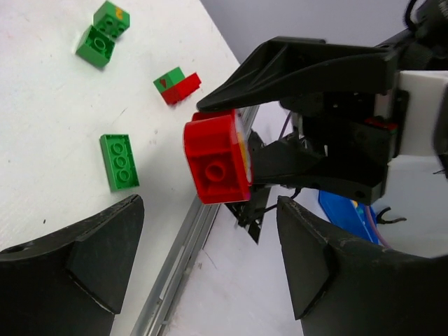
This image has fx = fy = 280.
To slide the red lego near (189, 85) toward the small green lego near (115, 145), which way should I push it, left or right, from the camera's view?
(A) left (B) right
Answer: (A) left
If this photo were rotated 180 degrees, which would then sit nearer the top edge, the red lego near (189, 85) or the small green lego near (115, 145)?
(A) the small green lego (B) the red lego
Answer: (A) the small green lego
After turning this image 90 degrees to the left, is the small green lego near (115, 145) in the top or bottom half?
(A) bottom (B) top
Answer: (A) bottom
